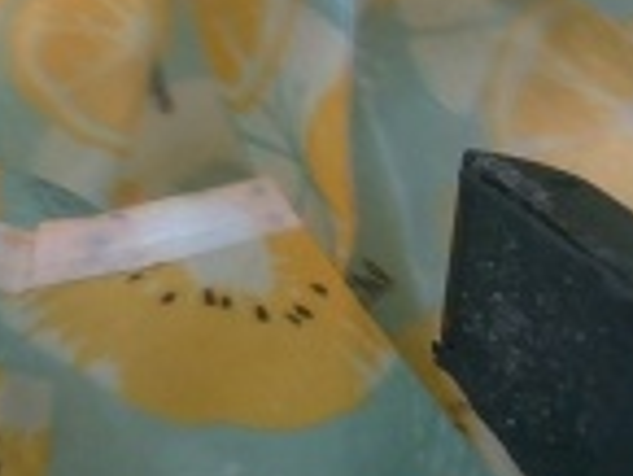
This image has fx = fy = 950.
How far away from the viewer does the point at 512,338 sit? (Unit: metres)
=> approx. 0.095 m
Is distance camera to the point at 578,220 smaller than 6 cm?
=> nope
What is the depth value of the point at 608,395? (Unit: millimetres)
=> approx. 83 mm
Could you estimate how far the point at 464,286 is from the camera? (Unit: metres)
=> approx. 0.103 m
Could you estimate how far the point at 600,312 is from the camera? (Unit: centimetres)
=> approx. 8.3 cm
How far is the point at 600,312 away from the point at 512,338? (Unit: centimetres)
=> approx. 1.3 cm
